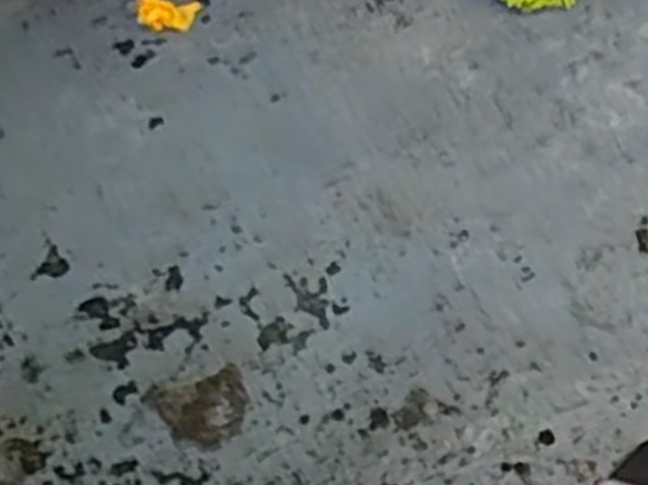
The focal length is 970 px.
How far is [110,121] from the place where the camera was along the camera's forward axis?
1.589 metres

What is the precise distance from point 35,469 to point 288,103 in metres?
0.662

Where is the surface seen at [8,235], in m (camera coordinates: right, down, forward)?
(-0.448, -0.005, 1.484)

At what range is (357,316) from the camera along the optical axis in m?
1.315

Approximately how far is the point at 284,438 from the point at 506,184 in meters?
0.496

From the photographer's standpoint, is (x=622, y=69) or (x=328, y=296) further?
(x=622, y=69)

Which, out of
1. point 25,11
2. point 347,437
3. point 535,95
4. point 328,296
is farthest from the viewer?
point 25,11

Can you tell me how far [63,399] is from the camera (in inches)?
51.71

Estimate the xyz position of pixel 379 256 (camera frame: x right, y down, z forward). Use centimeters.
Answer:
(7.8, 2.0, 136.9)

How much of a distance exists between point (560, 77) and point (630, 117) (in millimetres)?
134

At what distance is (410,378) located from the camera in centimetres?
124.9

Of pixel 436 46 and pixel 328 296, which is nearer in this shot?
pixel 328 296

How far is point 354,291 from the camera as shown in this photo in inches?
52.67

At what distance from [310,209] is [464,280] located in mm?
257

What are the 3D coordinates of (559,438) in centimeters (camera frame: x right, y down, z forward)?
(29.4, 24.6, 117.4)

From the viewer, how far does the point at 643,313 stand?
1266 millimetres

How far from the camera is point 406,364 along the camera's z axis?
126.1 centimetres

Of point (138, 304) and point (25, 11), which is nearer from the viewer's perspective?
point (138, 304)

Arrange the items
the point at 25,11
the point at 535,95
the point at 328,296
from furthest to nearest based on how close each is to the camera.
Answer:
the point at 25,11 → the point at 535,95 → the point at 328,296

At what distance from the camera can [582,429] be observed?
3.868ft

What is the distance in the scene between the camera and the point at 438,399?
1228 millimetres

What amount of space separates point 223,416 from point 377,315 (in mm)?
243

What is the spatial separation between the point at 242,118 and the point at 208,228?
209mm
